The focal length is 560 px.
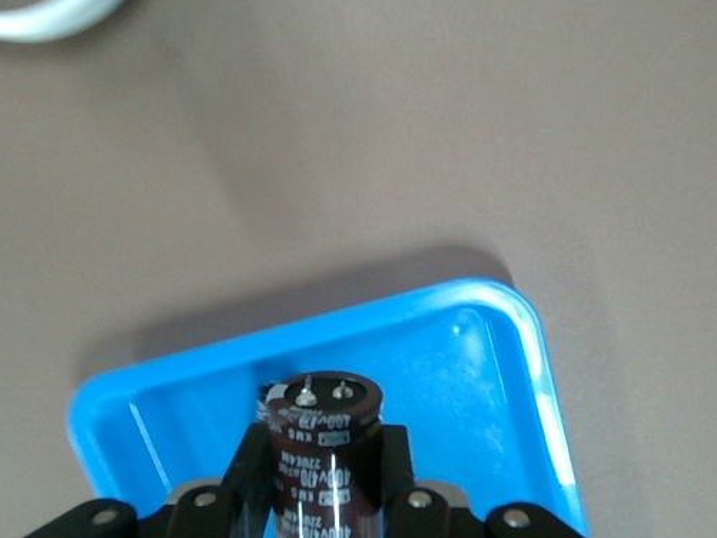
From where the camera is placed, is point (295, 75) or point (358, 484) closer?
point (358, 484)

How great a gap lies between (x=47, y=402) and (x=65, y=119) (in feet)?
0.560

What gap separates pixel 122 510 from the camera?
113 mm

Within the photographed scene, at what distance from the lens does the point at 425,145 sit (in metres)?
0.285

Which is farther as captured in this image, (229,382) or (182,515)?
(229,382)

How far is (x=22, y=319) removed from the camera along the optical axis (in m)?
0.323

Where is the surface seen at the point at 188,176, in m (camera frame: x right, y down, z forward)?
(-0.091, -0.049, 0.295)

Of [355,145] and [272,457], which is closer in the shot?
[272,457]

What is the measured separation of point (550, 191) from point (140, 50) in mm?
222

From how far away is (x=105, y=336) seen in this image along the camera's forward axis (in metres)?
0.323

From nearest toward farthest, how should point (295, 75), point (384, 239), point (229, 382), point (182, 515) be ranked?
point (182, 515) < point (295, 75) < point (384, 239) < point (229, 382)

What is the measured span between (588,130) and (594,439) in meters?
0.179

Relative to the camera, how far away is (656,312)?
0.303 meters

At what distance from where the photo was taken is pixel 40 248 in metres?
0.310

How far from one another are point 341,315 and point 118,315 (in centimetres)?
13.7

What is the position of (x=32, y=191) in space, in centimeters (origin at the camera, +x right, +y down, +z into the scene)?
(-17.8, -4.3, 30.2)

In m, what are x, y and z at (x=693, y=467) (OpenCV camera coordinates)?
(0.200, 0.118, 0.328)

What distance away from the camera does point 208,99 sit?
0.933 ft

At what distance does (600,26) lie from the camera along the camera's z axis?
0.873ft

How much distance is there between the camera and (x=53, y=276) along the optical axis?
0.315m

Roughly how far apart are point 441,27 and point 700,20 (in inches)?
4.89

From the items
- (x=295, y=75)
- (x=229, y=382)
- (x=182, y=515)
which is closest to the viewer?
(x=182, y=515)

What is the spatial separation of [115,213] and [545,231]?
0.233m
